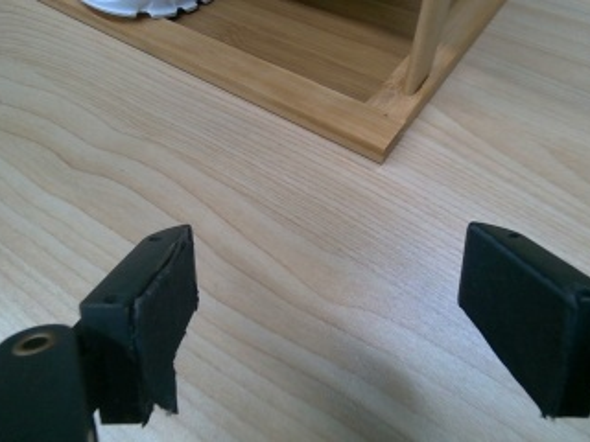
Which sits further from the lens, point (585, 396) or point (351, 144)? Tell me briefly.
Between point (351, 144) and point (585, 396), the greater distance from the camera belongs to point (351, 144).
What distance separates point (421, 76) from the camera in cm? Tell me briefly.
In this image, the depth of point (421, 76) is roughly 18.3cm.
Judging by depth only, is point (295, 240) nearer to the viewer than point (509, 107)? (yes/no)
Yes
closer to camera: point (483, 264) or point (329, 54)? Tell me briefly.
From the camera's viewpoint, the closer of point (483, 264) and point (329, 54) is point (483, 264).
